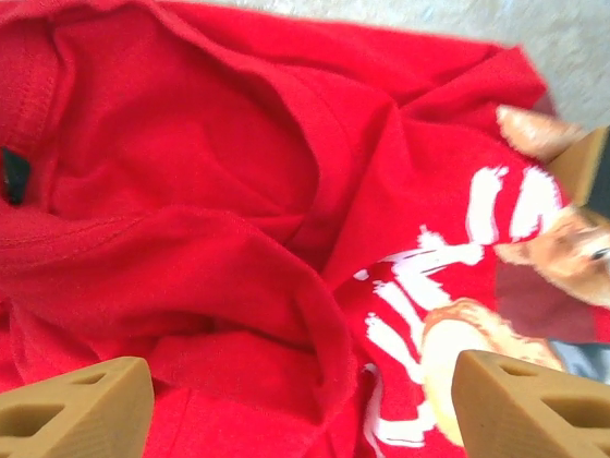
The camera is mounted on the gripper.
Robot, how far are your fingertips from the red cloth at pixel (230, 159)? Answer in millimetres. Spell it out.
One hundred twenty-five millimetres.
